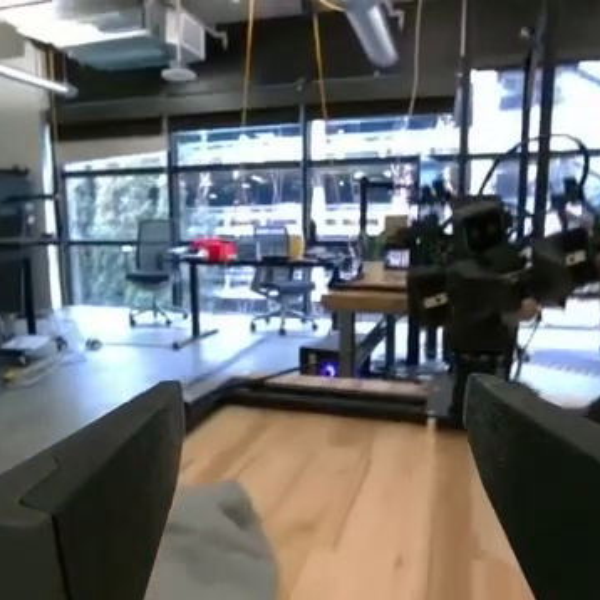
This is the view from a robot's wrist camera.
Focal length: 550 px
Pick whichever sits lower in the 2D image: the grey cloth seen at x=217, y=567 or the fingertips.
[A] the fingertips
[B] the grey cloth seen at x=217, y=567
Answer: [B] the grey cloth seen at x=217, y=567
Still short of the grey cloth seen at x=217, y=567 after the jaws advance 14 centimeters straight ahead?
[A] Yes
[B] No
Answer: [A] Yes
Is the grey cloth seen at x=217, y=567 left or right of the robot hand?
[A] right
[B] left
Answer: [B] left
